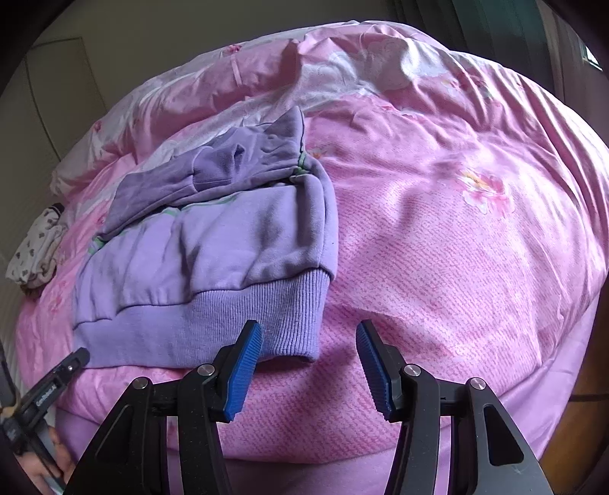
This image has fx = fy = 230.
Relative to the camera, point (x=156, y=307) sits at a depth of 16.8 centimetres.
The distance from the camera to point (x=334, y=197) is 17.9 centimetres.
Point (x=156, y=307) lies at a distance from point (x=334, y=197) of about 17.6 centimetres.
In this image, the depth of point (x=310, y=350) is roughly 11.7 centimetres.
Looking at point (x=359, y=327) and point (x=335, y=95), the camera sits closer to point (x=359, y=327).
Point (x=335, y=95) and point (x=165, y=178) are 31.4 centimetres apart.
